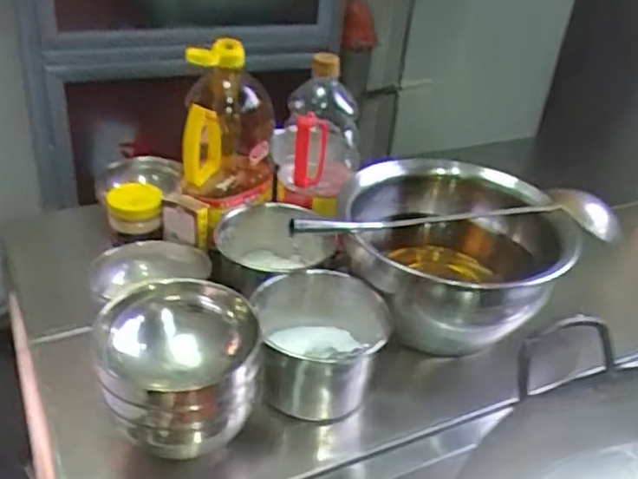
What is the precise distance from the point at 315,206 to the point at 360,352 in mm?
271

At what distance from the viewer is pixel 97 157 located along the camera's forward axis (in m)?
1.398

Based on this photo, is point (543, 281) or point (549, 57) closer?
point (543, 281)

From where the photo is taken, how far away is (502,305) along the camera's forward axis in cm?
72.1

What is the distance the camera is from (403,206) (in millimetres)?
878

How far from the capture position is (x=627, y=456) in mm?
546

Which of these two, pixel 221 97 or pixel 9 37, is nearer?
pixel 221 97

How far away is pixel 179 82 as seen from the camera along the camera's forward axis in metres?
0.988

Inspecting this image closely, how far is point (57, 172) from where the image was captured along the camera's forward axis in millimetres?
1293

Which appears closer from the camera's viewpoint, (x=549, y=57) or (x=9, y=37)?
(x=9, y=37)

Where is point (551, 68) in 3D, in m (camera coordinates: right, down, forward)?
(0.498, -0.364, 1.409)

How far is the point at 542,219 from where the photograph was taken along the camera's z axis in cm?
80.2

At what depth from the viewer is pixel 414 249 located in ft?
2.820

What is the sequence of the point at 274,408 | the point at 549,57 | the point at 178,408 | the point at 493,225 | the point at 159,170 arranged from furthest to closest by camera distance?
the point at 549,57, the point at 159,170, the point at 493,225, the point at 274,408, the point at 178,408

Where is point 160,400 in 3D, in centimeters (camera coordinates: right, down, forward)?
(-13.8, 14.0, 57.3)

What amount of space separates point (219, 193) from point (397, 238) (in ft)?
0.779

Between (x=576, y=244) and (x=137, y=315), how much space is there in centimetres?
50.6

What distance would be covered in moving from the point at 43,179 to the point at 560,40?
1048 millimetres

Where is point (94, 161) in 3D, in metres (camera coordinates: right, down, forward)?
(-0.480, -0.166, 1.407)

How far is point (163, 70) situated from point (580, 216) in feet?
2.133

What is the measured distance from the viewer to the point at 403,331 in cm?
77.6

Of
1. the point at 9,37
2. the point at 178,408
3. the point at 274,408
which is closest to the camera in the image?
the point at 178,408

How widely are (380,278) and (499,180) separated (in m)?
0.216
